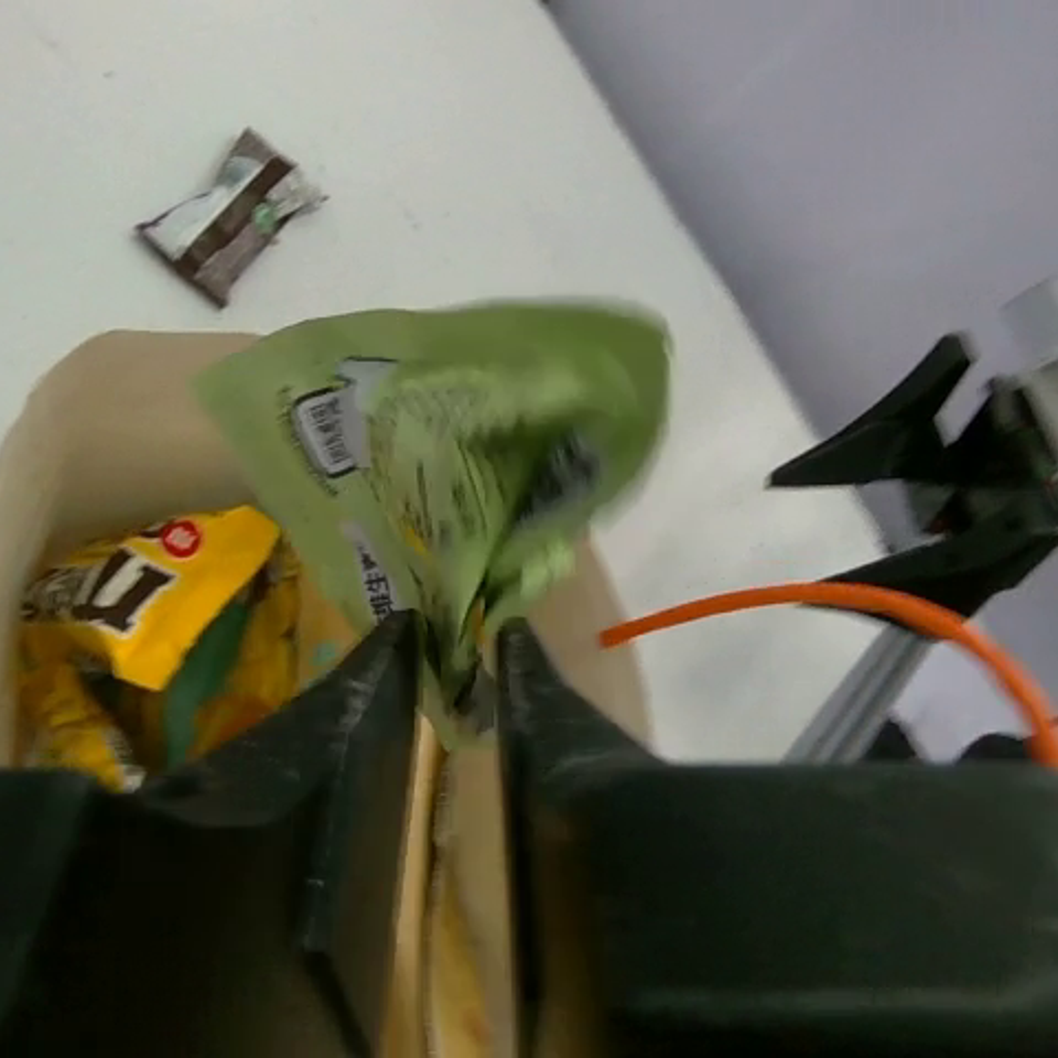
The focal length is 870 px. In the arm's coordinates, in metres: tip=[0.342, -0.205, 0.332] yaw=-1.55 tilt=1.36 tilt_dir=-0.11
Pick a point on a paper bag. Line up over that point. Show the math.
Paper bag: pixel (65, 384)
Going straight down, the gripper lands at: (454, 634)
Offset right in the picture ≈ -0.067 m
Offset up in the picture ≈ 0.059 m
Picture right, in the arm's axes = (cos(yaw), sin(yaw)) = (cos(-1.55), sin(-1.55)) = (0.021, -1.000)
Picture up, in the arm's axes = (-sin(yaw), cos(yaw)) = (1.000, 0.021)
Move = offset right * picture right + offset up * picture up = -0.067 * (0.021, -1.000) + 0.059 * (1.000, 0.021) = (0.058, 0.068) m
Target = tip + move = (0.342, -0.205) + (0.058, 0.068) = (0.400, -0.137) m
Length of the move = sqrt(0.058^2 + 0.068^2) = 0.089 m
Lined up already (within 0.02 m)? 0.089 >= 0.02, so no
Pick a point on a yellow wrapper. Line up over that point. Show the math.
Yellow wrapper: pixel (153, 583)
Going straight down, the gripper lands at: (454, 634)
Offset right in the picture ≈ -0.032 m
Offset up in the picture ≈ 0.044 m
Picture right, in the arm's axes = (cos(yaw), sin(yaw)) = (cos(-1.55), sin(-1.55)) = (0.021, -1.000)
Picture up, in the arm's axes = (-sin(yaw), cos(yaw)) = (1.000, 0.021)
Move = offset right * picture right + offset up * picture up = -0.032 * (0.021, -1.000) + 0.044 * (1.000, 0.021) = (0.043, 0.033) m
Target = tip + move = (0.342, -0.205) + (0.043, 0.033) = (0.385, -0.172) m
Length of the move = sqrt(0.043^2 + 0.033^2) = 0.054 m
Lined up already (within 0.02 m)? 0.054 >= 0.02, so no
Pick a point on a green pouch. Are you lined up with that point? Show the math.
Green pouch: pixel (459, 433)
Going straight down, the gripper lands at: (454, 634)
Offset right in the picture ≈ -0.018 m
Offset up in the picture ≈ 0.017 m
Picture right, in the arm's axes = (cos(yaw), sin(yaw)) = (cos(-1.55), sin(-1.55)) = (0.021, -1.000)
Picture up, in the arm's axes = (-sin(yaw), cos(yaw)) = (1.000, 0.021)
Move = offset right * picture right + offset up * picture up = -0.018 * (0.021, -1.000) + 0.017 * (1.000, 0.021) = (0.017, 0.018) m
Target = tip + move = (0.342, -0.205) + (0.017, 0.018) = (0.359, -0.187) m
Length of the move = sqrt(0.017^2 + 0.018^2) = 0.025 m
Lined up (within 0.02 m)? 0.025 >= 0.02, so no
